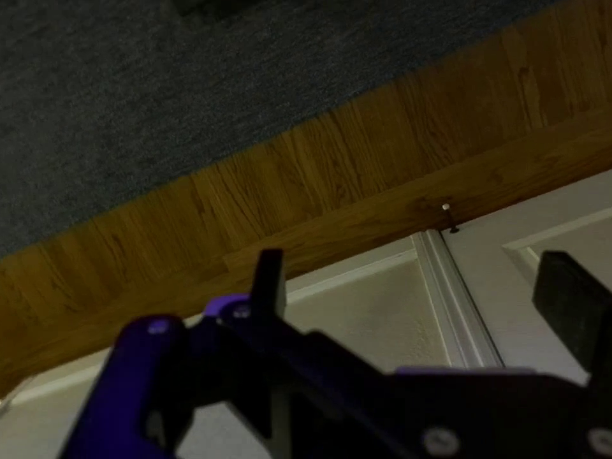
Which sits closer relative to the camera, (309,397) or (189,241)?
(309,397)

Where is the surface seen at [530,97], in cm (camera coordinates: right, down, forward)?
(55.3, -32.5, 112.7)

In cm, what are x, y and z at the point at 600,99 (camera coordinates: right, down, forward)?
(72.0, -31.9, 111.3)

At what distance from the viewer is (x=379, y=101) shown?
3.820ft

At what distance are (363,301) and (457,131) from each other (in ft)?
1.635

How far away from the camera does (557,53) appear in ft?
3.578

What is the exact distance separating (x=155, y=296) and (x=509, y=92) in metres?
1.125

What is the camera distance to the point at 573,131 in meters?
1.143

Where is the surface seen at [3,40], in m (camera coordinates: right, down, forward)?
(-0.752, -0.471, 1.203)

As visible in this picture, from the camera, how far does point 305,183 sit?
4.115 feet

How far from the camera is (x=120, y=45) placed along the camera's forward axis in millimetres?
1178

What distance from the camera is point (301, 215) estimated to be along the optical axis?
1.286 m

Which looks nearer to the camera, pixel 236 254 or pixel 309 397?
pixel 309 397

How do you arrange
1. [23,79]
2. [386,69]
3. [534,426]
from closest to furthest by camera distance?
[534,426], [386,69], [23,79]

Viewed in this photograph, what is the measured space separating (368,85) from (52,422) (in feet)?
3.756

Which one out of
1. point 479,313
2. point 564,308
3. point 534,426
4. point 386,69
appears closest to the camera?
point 534,426

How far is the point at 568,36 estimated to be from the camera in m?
1.076

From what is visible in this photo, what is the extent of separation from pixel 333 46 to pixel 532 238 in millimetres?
642

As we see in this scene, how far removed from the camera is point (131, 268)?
1.391 metres

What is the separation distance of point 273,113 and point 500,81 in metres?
0.566

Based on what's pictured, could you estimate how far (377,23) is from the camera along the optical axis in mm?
1102

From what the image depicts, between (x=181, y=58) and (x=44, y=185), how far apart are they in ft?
1.744

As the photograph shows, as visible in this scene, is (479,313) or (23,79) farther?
(23,79)
